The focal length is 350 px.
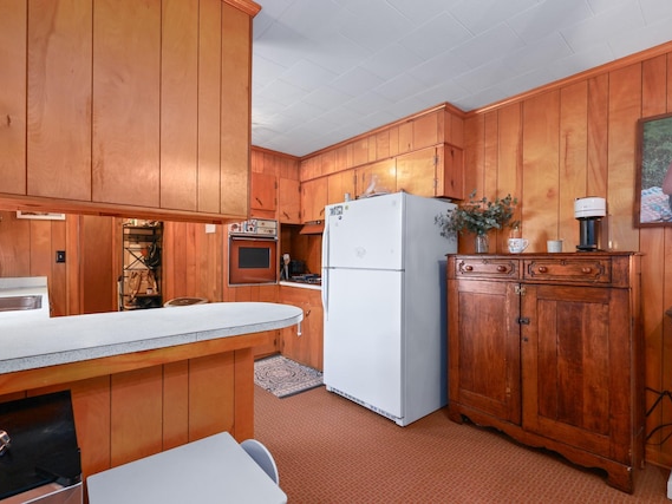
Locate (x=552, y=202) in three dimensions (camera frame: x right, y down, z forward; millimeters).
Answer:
(1534, -353, 2572)

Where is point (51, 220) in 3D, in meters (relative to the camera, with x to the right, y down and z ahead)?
(-2.57, -0.29, 3.04)

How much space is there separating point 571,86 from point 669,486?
2405 mm

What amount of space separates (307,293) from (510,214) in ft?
6.57

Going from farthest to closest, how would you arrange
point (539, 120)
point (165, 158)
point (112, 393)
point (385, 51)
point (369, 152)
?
1. point (369, 152)
2. point (539, 120)
3. point (385, 51)
4. point (165, 158)
5. point (112, 393)

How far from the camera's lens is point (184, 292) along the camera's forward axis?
4278mm

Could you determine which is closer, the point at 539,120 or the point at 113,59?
the point at 113,59

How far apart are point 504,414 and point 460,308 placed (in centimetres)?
71

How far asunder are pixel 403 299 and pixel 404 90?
1.51 m

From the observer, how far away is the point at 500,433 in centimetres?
241

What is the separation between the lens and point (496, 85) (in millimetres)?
2541

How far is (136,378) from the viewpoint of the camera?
1.13 m

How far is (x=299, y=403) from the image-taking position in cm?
282

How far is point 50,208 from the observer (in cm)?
119

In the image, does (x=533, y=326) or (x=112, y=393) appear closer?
(x=112, y=393)

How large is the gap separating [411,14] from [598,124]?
151 cm

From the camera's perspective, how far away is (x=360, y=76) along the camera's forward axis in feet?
7.80

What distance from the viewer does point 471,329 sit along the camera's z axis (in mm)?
2453

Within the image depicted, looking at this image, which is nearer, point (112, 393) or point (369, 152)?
point (112, 393)

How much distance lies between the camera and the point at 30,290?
257 centimetres

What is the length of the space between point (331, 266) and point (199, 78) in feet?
6.20

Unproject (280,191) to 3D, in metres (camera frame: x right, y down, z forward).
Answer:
(-0.66, -0.71, 4.10)

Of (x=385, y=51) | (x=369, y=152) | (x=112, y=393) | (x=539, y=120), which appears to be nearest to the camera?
(x=112, y=393)
